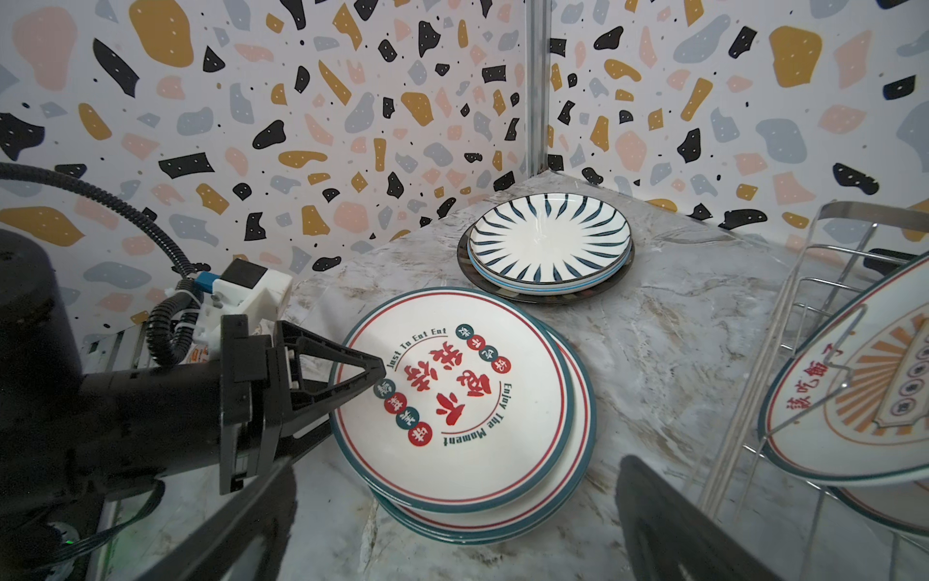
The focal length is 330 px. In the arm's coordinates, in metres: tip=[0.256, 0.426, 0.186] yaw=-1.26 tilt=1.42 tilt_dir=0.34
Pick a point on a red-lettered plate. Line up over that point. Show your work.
Red-lettered plate: pixel (453, 436)
Spot straight below the gripper: below the picture
Error right in the picture ≈ -0.020 m
Error up in the picture ≈ 0.094 m
Picture right, in the arm's axes = (cos(yaw), sin(yaw)) = (cos(-1.26), sin(-1.26)) = (0.306, -0.952)
Picture up, in the arm's axes = (-sin(yaw), cos(yaw)) = (0.952, 0.306)
Move = error right * picture right + error up * picture up = -0.020 * (0.306, -0.952) + 0.094 * (0.952, 0.306) = (0.083, 0.048) m
Target = tip + move = (0.256, 0.426) + (0.083, 0.048) = (0.339, 0.474) m
Length of the move = sqrt(0.083^2 + 0.048^2) = 0.096 m
Lined up to begin with (within 0.02 m)? 0.096 >= 0.02, so no
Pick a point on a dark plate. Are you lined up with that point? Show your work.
Dark plate: pixel (556, 299)
Spot straight below the gripper: below the picture
Error right in the picture ≈ 0.094 m
Error up in the picture ≈ 0.233 m
Picture right, in the arm's axes = (cos(yaw), sin(yaw)) = (cos(-1.26), sin(-1.26)) = (0.306, -0.952)
Picture up, in the arm's axes = (-sin(yaw), cos(yaw)) = (0.952, 0.306)
Move = error right * picture right + error up * picture up = 0.094 * (0.306, -0.952) + 0.233 * (0.952, 0.306) = (0.251, -0.018) m
Target = tip + move = (0.256, 0.426) + (0.251, -0.018) = (0.507, 0.408) m
Length of the move = sqrt(0.251^2 + (-0.018)^2) = 0.252 m
Lined up (within 0.02 m)? 0.252 >= 0.02, so no
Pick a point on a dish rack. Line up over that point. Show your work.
Dish rack: pixel (746, 481)
Spot straight below the gripper: below the picture
Error right in the picture ≈ 0.185 m
Error up in the picture ≈ 0.062 m
Picture right, in the arm's axes = (cos(yaw), sin(yaw)) = (cos(-1.26), sin(-1.26)) = (0.306, -0.952)
Picture up, in the arm's axes = (-sin(yaw), cos(yaw)) = (0.952, 0.306)
Move = error right * picture right + error up * picture up = 0.185 * (0.306, -0.952) + 0.062 * (0.952, 0.306) = (0.116, -0.157) m
Target = tip + move = (0.256, 0.426) + (0.116, -0.157) = (0.372, 0.269) m
Length of the move = sqrt(0.116^2 + (-0.157)^2) = 0.195 m
Lined up to begin with (within 0.02 m)? 0.195 >= 0.02, so no
